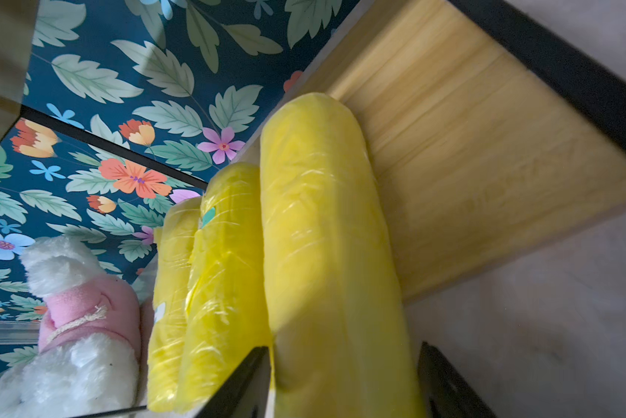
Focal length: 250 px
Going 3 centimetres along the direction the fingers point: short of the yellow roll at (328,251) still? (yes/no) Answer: no
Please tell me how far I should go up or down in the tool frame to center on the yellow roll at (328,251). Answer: 3.5 centimetres up
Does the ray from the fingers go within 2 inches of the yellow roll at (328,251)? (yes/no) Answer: yes
